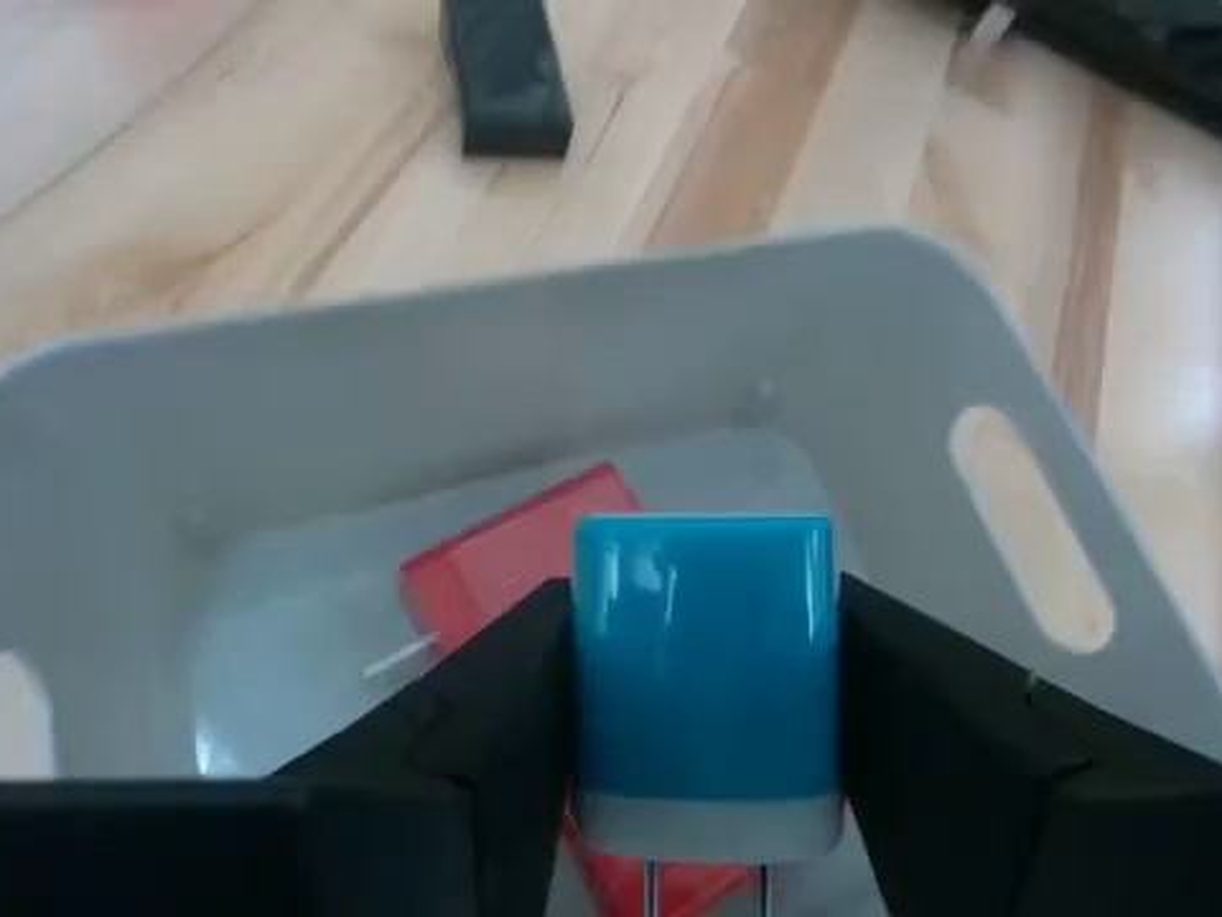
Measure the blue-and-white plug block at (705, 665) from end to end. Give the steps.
Physical span ≈ 3.5 cm
Edges: (704, 517), (708, 865)
Span in the image = √((708 - 704)² + (865 - 517)²) = 348 px
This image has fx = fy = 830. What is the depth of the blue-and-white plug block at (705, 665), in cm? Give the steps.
Distance = focal length × physical span / span in the image = 830 × 3.5 / 348 = 8.3 cm
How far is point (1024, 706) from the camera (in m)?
0.069
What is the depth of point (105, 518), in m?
0.147
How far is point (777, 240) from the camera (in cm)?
16.8
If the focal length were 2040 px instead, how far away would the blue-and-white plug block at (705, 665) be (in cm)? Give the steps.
Distance = focal length × physical span / span in the image = 2040 × 3.5 / 348 = 20.5 cm
